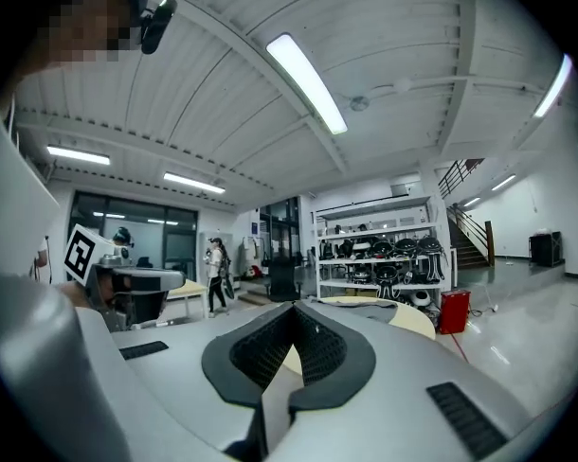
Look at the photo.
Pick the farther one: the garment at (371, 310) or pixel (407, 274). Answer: Farther: pixel (407, 274)
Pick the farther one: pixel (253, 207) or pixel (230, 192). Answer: Farther: pixel (253, 207)
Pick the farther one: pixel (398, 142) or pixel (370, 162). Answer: Farther: pixel (370, 162)
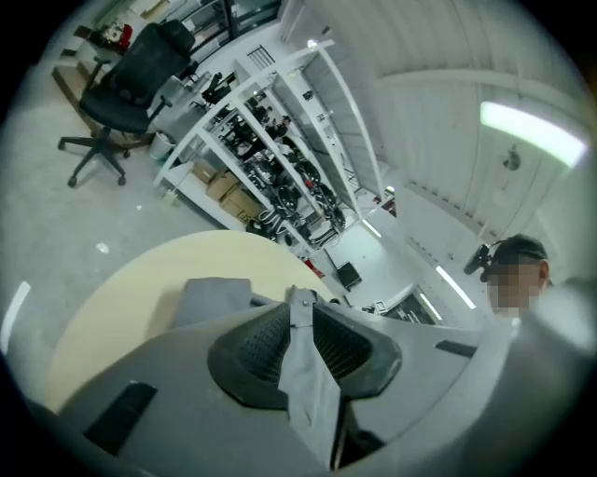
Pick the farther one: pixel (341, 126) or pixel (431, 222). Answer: Farther: pixel (431, 222)
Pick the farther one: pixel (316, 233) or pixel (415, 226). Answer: Farther: pixel (415, 226)
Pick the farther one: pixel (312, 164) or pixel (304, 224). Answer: Farther: pixel (304, 224)
